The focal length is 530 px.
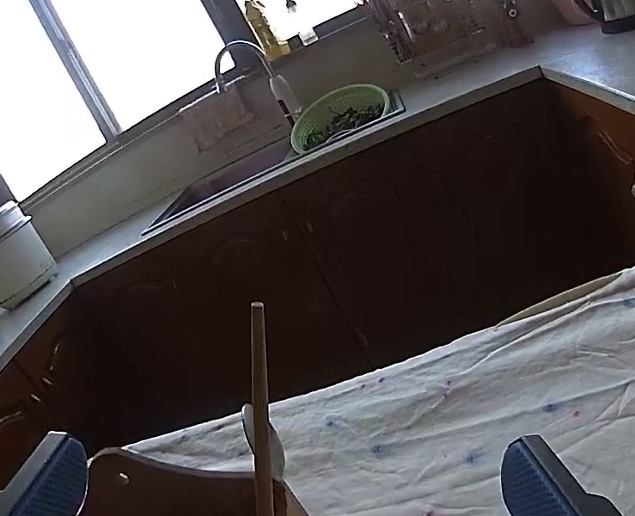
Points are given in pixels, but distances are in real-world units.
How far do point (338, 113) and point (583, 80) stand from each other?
2.622ft

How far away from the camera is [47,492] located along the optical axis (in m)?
0.085

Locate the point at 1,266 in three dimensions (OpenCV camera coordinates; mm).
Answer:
(-1022, 15, 1501)

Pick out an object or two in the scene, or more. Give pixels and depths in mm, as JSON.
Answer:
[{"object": "wooden chopstick", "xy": [260, 455], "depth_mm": 194}]

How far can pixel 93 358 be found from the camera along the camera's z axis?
4.762ft

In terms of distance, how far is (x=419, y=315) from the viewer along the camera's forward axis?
1415 millimetres

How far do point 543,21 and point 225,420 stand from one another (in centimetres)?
150.1

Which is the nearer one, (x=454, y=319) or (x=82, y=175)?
(x=454, y=319)

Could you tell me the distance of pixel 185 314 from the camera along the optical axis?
1.482 meters

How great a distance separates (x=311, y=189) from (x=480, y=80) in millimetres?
500

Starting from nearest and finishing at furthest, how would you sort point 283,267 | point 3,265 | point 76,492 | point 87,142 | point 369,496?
point 76,492
point 369,496
point 283,267
point 3,265
point 87,142

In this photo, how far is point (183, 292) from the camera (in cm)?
145.2

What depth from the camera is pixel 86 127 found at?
6.712 feet

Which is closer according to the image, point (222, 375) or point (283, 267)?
point (283, 267)

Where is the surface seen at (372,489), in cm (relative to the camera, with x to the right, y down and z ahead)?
(4.3, 17.3, 37.0)

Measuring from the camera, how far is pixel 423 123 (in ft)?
3.924

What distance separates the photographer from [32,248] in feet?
5.206

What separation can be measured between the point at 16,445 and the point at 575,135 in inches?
58.45
